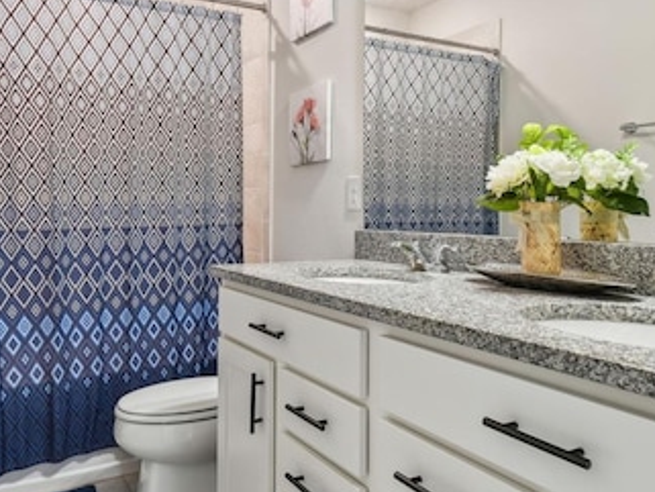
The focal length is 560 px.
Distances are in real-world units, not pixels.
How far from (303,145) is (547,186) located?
1092mm

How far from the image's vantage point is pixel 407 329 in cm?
100

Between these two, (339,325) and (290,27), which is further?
(290,27)

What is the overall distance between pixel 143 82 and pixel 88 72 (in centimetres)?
21

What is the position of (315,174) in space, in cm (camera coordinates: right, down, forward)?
(-6, -28, 217)

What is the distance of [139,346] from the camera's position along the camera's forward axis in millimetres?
2214

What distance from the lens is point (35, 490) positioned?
2080mm

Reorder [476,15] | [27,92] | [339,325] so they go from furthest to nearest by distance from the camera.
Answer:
[27,92] > [476,15] > [339,325]

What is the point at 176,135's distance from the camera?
221 cm

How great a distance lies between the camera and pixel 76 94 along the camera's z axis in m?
2.00

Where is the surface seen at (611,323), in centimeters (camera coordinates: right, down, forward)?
(50, 13, 109)

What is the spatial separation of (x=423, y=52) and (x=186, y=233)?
45.6 inches

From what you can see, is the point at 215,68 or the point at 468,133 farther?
the point at 215,68

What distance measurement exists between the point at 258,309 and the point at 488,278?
574mm

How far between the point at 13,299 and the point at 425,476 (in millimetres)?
1620

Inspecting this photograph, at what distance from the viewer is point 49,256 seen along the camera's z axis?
2.00 m

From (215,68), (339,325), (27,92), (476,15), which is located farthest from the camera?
(215,68)

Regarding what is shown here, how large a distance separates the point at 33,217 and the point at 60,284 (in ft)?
0.88

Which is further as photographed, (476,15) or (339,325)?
(476,15)

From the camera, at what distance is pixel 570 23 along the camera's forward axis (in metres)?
1.37

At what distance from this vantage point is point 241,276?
1.52 meters

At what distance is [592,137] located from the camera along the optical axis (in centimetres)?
135

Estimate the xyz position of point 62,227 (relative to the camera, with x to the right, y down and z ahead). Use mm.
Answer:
(-990, -72, 2012)
